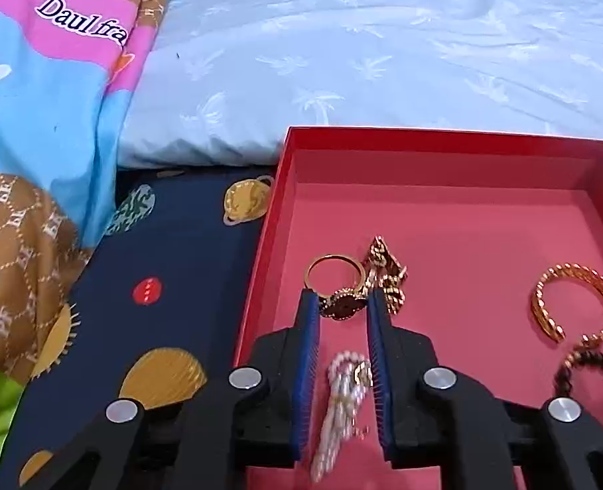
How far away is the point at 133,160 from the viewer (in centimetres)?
29.8

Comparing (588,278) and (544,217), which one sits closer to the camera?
(588,278)

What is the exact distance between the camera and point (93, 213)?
0.933 feet

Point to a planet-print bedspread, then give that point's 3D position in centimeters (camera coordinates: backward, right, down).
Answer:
(182, 266), at (-25.8, -7.7, 1.5)

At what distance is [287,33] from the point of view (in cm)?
38.1

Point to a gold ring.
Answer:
[337, 286]

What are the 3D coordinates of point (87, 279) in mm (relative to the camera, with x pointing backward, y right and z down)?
(-260, -151, 28)

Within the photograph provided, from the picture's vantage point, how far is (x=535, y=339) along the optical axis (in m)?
0.200

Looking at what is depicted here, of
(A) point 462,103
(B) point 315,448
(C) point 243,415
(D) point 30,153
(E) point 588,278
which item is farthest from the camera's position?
(A) point 462,103

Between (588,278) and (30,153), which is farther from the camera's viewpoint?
(30,153)

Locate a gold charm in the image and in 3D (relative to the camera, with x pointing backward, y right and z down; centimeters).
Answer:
(385, 266), at (-23.0, 4.8, 1.3)

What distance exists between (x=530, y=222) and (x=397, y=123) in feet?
0.393

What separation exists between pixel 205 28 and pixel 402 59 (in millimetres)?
228

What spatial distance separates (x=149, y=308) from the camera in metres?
0.240

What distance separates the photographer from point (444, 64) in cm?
33.2

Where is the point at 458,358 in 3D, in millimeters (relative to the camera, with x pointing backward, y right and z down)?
(-201, 82, 63)

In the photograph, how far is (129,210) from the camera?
0.298 m

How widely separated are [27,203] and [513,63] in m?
0.440

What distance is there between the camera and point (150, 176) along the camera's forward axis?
0.315 metres

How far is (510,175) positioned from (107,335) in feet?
0.961
